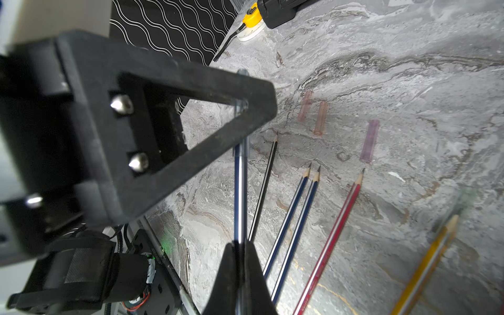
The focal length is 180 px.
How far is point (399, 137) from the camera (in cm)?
18.3
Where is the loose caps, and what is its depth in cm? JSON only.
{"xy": [369, 141], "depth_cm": 19.7}
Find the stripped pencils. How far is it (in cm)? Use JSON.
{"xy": [289, 218], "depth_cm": 21.1}
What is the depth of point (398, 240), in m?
0.15
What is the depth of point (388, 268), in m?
0.15
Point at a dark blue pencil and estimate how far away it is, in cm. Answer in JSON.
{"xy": [239, 191], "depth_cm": 9.9}
